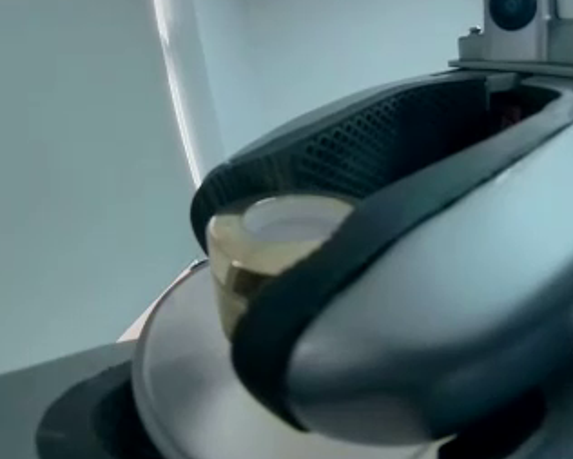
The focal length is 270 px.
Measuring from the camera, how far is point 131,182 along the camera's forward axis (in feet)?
3.355

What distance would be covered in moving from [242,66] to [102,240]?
1502mm

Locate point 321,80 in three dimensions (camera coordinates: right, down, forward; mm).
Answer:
(294, -1236, 2062)

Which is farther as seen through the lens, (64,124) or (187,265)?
(187,265)

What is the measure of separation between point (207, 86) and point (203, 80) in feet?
0.120

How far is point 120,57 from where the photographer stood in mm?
917

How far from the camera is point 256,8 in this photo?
187.0 centimetres

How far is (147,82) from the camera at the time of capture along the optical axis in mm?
1096

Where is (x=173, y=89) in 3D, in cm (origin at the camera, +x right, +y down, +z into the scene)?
(-61.2, -73.2, 128.5)

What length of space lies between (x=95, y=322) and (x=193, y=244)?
673 millimetres

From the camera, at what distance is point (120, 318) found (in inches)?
36.29

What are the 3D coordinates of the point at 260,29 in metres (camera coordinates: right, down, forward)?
(-0.232, -1.673, 1.943)

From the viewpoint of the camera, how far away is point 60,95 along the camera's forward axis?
68.2 cm

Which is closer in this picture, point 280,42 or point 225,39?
point 225,39

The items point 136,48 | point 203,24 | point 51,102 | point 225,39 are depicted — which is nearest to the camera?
point 51,102

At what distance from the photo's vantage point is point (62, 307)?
2.300 feet

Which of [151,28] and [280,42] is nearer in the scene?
[151,28]

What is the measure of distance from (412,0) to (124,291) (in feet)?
9.031

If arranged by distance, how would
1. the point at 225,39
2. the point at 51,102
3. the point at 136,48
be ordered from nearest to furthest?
the point at 51,102
the point at 136,48
the point at 225,39

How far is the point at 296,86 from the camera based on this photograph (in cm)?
210.8

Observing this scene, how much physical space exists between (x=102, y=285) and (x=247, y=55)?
185.9cm

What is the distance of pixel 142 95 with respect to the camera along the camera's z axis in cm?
107.1

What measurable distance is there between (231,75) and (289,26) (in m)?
0.897
